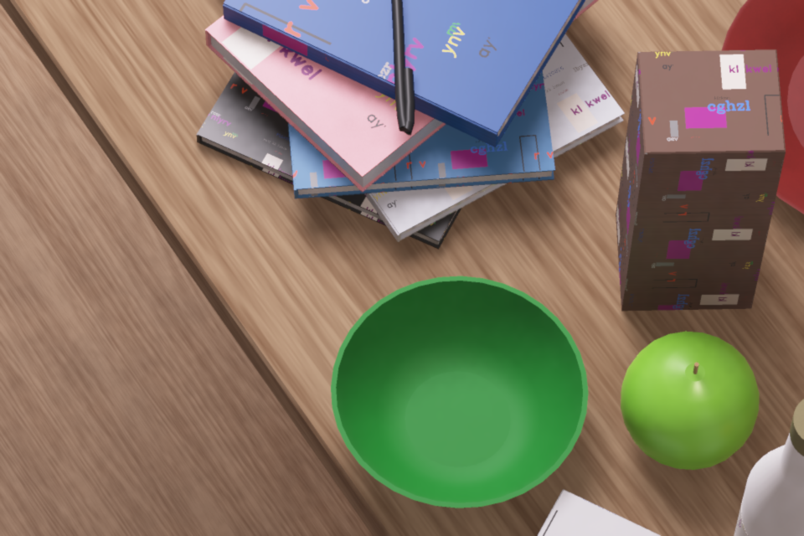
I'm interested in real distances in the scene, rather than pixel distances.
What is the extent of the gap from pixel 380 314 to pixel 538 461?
0.12 metres

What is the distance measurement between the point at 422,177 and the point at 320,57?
3.67 inches

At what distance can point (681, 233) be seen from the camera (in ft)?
6.42

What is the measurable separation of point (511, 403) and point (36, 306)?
3.789ft

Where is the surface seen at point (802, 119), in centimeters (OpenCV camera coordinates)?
(24.2, -9.0, 209.9)

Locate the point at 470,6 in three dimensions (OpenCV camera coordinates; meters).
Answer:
(0.040, -0.155, 2.060)

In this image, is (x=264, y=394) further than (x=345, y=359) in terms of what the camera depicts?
Yes

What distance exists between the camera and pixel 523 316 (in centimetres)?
200.4

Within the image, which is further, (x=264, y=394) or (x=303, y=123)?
(x=264, y=394)

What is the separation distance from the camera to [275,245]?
6.756 ft

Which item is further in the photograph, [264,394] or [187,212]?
[264,394]

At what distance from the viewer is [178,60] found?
211.8 cm

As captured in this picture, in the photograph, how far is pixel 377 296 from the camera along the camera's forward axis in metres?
2.04

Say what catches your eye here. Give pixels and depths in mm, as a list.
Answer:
- bowl [459,392]: 2011 mm

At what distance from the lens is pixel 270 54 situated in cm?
206.2

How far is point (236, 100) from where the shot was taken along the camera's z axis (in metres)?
2.09

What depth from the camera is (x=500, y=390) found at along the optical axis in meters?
2.01

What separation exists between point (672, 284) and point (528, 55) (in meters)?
0.16
